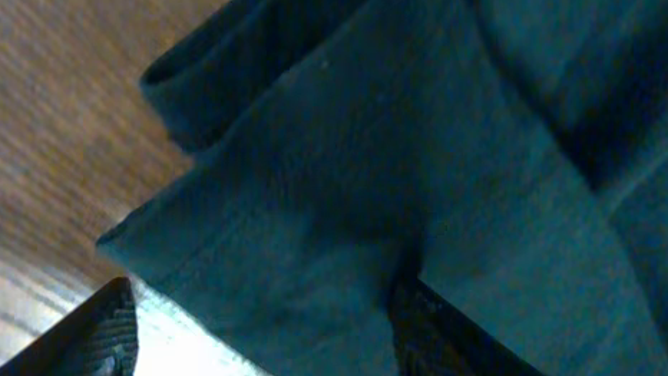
Sideways move to line up with the dark green garment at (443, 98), please. right by 3.1 cm
If I'm looking through this camera, how far away is the dark green garment? 8.0 cm
